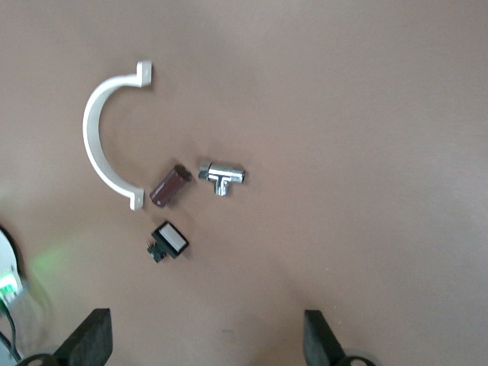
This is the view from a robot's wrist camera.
Input: How far should the end effector advance along its axis to be level with the brown cylinder? I need it in m. No need to be exact. Answer in a sentence.
Output: For the fingertips to be even with the brown cylinder, the arm must advance 0.27 m.
Input: How far should the end effector advance along its axis to be level with the metal fitting seen at column 223, row 175? I need it in m. No need to be exact. Answer in a sentence.
Output: For the fingertips to be even with the metal fitting seen at column 223, row 175, the arm must advance 0.25 m.
Input: How far should the end effector advance along its axis to be level with the curved white clip? I need it in m. No need to be exact. Answer in a sentence.
Output: For the fingertips to be even with the curved white clip, the arm must advance 0.25 m.
